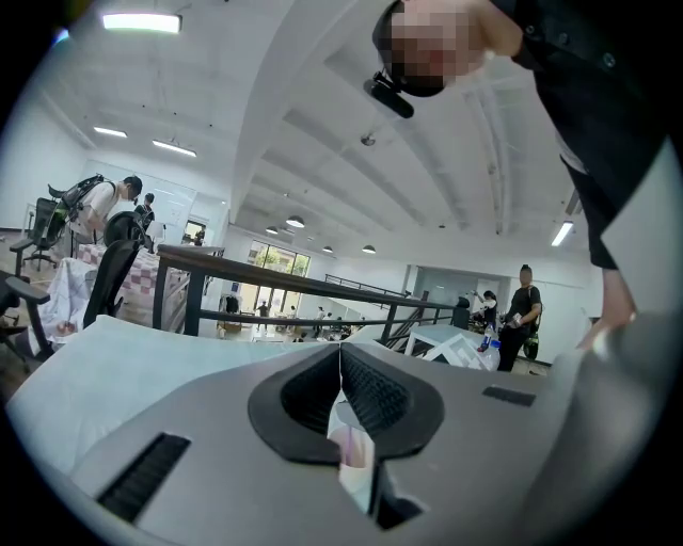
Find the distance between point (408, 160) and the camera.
2.87 metres

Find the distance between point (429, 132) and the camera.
1.99 metres

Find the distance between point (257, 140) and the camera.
1.45 metres

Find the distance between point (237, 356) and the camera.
0.41 metres

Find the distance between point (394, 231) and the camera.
6.39 metres

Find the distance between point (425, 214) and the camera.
4.91 metres

